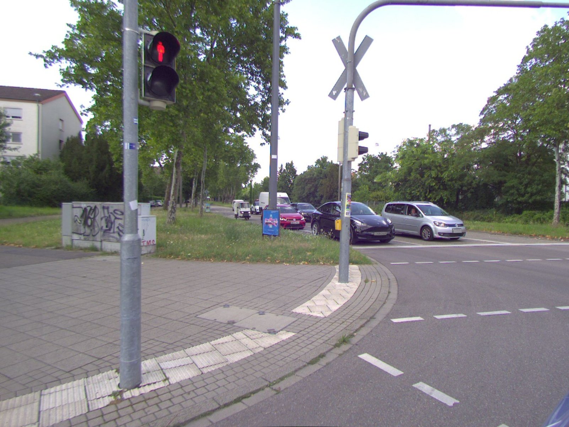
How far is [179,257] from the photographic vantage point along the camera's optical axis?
31.7ft

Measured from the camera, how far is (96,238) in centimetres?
1089

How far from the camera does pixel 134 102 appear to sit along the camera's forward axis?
299cm

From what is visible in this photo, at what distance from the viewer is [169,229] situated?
15.4 meters

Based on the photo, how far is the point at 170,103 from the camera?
3.29m

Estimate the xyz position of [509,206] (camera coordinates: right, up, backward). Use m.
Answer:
(22.48, 0.70, -34.16)

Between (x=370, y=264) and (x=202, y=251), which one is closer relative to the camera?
(x=370, y=264)

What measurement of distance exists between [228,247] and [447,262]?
21.2 feet

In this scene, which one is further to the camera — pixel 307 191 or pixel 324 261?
pixel 307 191

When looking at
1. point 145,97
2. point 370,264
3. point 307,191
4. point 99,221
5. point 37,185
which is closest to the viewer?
point 145,97

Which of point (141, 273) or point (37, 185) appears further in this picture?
point (37, 185)

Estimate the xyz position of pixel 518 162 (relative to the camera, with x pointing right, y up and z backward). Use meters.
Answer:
(20.85, 4.33, -30.33)

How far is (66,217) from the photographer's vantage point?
11.3 meters

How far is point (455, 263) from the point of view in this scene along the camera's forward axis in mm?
8953

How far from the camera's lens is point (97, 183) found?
154ft

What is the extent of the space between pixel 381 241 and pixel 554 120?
55.1 feet

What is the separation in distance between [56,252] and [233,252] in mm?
5046

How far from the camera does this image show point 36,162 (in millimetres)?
40669

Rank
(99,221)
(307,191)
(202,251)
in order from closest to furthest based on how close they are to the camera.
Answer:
(202,251) < (99,221) < (307,191)

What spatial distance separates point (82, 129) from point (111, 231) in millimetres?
11278

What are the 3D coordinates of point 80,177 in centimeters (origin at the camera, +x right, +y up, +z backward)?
(-2527, 430, -4519)

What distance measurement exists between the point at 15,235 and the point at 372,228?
42.3ft

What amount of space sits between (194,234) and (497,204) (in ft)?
105
